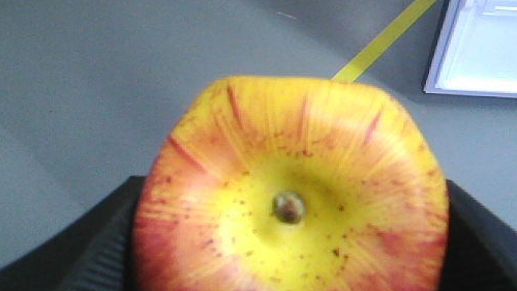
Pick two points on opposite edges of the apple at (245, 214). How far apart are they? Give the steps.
Physical span ≈ 6.1 cm
Endpoints: (135, 214), (447, 214)
Apparent span = 447 - 135 = 312 px
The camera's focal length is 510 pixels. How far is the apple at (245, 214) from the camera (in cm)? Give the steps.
Depth = focal length × physical span / apparent span = 510 × 6.1 / 312 = 10.0 cm
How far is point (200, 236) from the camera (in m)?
0.10
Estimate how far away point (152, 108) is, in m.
1.44
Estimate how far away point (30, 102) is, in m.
1.47
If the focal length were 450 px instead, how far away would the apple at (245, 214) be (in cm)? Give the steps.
Depth = focal length × physical span / apparent span = 450 × 6.1 / 312 = 8.8 cm
